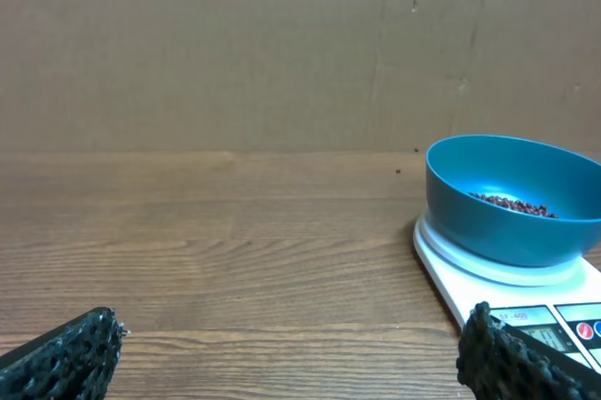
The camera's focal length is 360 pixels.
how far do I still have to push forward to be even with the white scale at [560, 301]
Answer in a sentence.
Only counting the approach direction, the white scale at [560, 301] is forward of the fingertip plane by 16.0 cm.
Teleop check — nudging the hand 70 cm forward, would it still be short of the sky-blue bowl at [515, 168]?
Nope.
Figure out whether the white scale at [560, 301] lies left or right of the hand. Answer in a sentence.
To reach the white scale at [560, 301], the hand has to go right.
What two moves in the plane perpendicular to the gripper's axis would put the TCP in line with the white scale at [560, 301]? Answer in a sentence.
To line the gripper up with the white scale at [560, 301] in its own frame, it should move 21.9 cm right and 13.4 cm down.
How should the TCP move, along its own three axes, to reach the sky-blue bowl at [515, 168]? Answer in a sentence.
Using the gripper's own axes, the move from the fingertips to the sky-blue bowl at [515, 168] is 24.1 cm right, 7.0 cm down and 30.1 cm forward.
